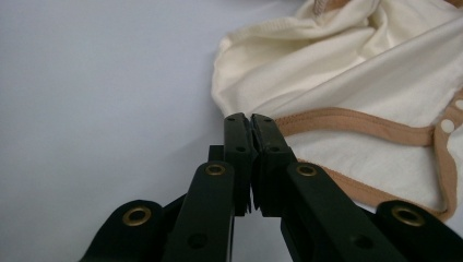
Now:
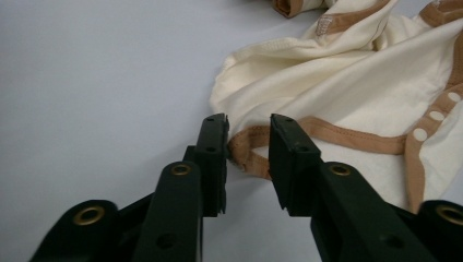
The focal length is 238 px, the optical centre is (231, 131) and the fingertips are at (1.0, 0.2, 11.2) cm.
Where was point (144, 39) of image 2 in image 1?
[131, 24]
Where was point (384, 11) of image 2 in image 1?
out of view
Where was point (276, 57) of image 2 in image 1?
[275, 38]
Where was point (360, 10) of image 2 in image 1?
out of view
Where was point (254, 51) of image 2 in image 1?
[253, 32]
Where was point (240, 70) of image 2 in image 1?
[238, 53]
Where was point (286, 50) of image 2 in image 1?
[286, 31]
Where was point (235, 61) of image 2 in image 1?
[231, 43]
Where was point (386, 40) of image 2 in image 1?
[384, 16]
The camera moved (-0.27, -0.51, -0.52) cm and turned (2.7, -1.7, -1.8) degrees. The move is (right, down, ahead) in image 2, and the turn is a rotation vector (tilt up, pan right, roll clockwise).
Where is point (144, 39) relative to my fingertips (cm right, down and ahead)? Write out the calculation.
In image 1: (131, 24)
Lens distortion: small
Without the rotation = (131, 24) rotated by (-2.7, 1.7, 1.8) degrees = (144, 35)
Shift in y = 35 − 39 = -4 px, too small to triangulate
Depth ≈ 18.4 cm
Right of the camera = (x − centre x) × depth ÷ focal length = (144 − 231) × 18.4 ÷ 238 = -6.7 cm
Down from the camera = (y − centre y) × depth ÷ focal length = (39 − 131) × 18.4 ÷ 238 = -7.1 cm
From the fingertips = (right, down, depth) − fingertips = (-6.7, -7.1, 18.4) − (1.0, 0.2, 11.2) = (-7.7, -7.3, 7.2) cm
Would closing now pinch that exact spot? no
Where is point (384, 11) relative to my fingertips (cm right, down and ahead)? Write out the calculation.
In image 1: out of view, so can't triangulate
Depth ≈ 16.8 cm
Right of the camera ≈ 11.0 cm
Down from the camera ≈ -8.6 cm
From the fingertips = (right, down, depth) − fingertips = (11.0, -8.6, 16.8) − (1.0, 0.2, 11.2) = (10.0, -8.8, 5.6) cm
Would closing now pinch that exact spot? no
